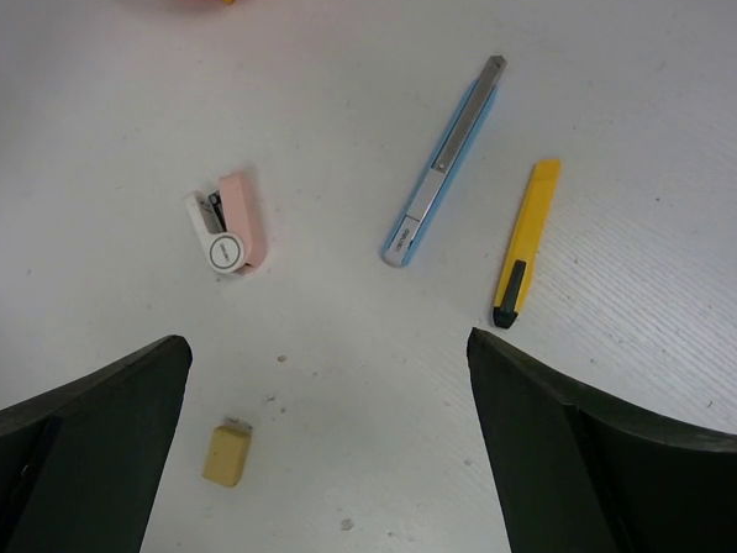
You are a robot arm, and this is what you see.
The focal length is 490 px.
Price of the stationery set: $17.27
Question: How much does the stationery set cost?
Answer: The stationery set costs $17.27.

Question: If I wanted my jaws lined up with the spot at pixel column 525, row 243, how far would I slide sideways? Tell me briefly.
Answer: 10.9 cm right, roughly.

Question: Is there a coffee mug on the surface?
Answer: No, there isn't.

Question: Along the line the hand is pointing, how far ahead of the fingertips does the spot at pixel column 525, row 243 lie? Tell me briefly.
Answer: 11.3 cm or so.

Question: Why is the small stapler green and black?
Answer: The small stapler is actually pink and white, not green and black.

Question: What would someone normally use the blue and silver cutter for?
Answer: It is normally used for cutting things like paper, tape or cardboard.

